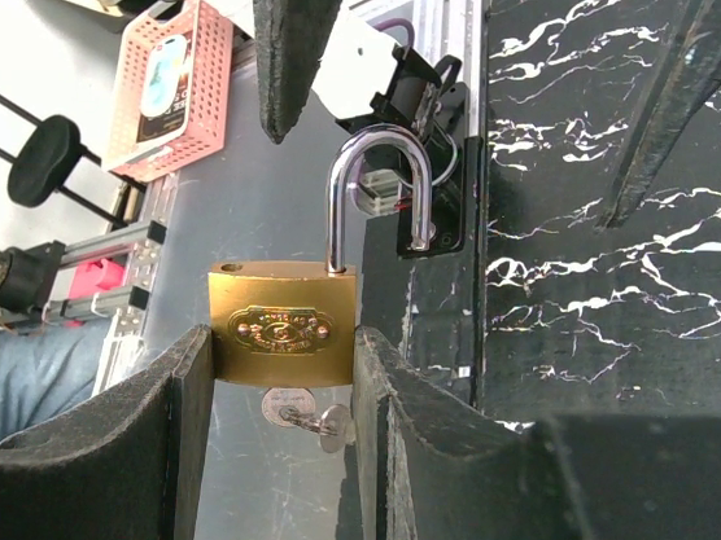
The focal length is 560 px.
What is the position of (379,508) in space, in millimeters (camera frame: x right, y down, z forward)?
(3, 35, 83)

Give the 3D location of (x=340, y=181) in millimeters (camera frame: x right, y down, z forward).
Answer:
(-5, -21, 137)

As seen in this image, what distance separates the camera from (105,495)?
0.193 ft

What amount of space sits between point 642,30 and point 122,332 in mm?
738

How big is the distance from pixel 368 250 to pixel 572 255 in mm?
207

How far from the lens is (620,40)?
0.529m

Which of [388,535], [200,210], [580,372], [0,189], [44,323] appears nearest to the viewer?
[388,535]

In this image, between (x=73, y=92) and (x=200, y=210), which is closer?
(x=200, y=210)

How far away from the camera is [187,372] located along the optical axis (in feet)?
0.340

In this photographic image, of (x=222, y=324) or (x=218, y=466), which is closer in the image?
(x=222, y=324)

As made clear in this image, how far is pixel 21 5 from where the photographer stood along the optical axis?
84.01 inches

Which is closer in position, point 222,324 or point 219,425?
point 222,324

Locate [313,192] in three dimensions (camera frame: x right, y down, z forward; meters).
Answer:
(-0.059, -0.095, 0.688)

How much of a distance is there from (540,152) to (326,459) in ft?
1.142

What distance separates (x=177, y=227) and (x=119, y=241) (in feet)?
0.405

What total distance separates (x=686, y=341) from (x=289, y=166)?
49.0 centimetres

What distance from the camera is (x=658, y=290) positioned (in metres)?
0.431

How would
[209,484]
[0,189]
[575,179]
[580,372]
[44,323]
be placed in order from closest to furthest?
1. [580,372]
2. [575,179]
3. [209,484]
4. [44,323]
5. [0,189]

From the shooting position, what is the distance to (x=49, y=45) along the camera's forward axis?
2.213 meters

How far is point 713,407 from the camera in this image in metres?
0.385

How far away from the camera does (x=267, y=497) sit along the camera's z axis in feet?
1.808

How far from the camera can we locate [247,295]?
0.136 meters

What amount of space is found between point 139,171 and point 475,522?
0.940 meters
